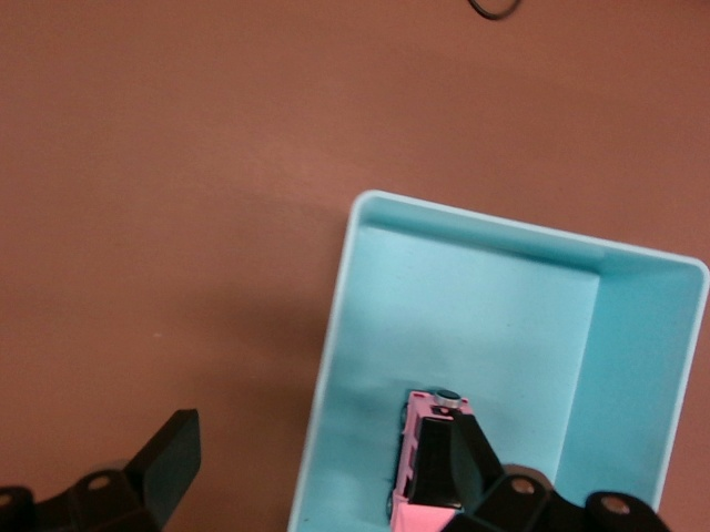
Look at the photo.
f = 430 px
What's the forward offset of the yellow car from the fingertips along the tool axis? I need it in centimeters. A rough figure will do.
I can't find the yellow car in this picture.
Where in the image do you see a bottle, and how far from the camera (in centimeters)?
I don't see the bottle anywhere in the frame.
